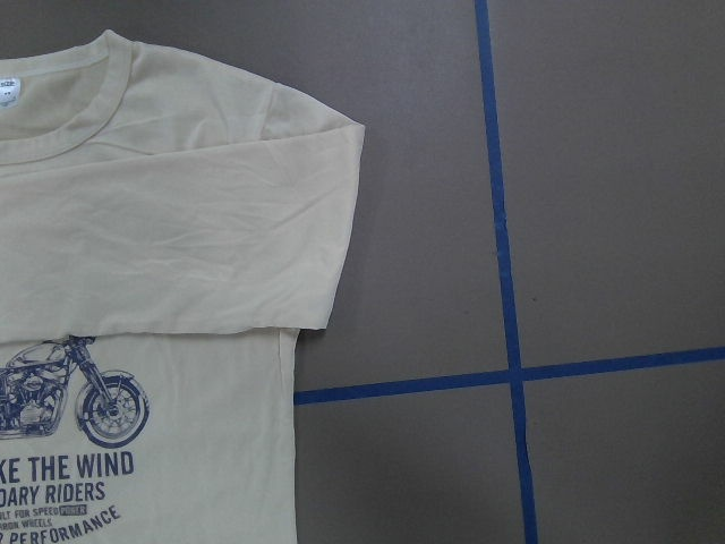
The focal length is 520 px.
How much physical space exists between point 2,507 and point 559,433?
41.3cm

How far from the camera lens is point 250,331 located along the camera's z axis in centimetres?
39.1

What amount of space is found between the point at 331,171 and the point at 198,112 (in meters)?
0.112

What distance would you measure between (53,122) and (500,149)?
0.343 metres

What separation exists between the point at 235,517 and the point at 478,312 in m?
0.237

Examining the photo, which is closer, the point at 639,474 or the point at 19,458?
the point at 19,458

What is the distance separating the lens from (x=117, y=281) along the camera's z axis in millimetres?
387

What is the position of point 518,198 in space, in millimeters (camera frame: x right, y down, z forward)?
(121, -56, 412)

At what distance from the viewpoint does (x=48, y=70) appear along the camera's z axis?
15.61 inches

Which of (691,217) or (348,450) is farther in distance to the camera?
(691,217)

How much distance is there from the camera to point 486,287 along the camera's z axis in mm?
407

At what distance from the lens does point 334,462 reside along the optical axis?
0.393 meters

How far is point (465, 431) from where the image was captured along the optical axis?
0.400 m

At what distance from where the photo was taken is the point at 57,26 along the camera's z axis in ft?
1.310

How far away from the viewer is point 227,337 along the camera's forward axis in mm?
391

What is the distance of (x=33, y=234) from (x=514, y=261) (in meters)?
0.364

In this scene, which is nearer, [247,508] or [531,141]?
[247,508]

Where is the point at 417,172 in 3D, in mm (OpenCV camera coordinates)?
(42, -76, 409)

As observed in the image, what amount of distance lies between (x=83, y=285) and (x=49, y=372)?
68 mm

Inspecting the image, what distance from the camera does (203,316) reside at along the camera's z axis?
15.21 inches

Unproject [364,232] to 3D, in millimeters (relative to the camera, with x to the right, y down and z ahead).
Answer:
(0, -29, 404)
